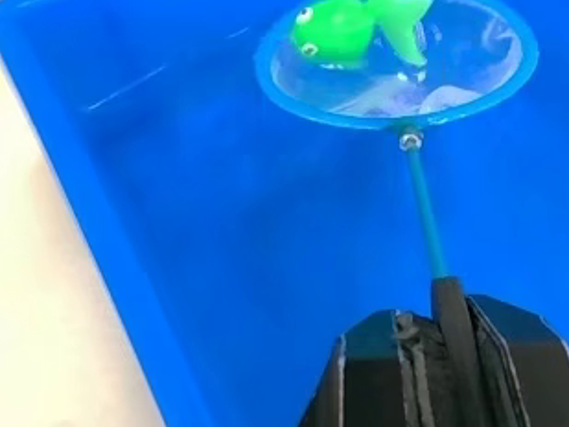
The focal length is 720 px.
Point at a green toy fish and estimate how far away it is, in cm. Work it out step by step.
Position in the image: (336, 26)
Edge pixels: (313, 3), (429, 3)
Span in the image = 429 - 313 = 116 px
Physical span: about 3.4 cm
Depth = focal length * physical span / span in the image = 720 * 3.4 / 116 = 21.1 cm
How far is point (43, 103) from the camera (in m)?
0.210
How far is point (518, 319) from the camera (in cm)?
8.0
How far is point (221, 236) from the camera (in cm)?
23.8
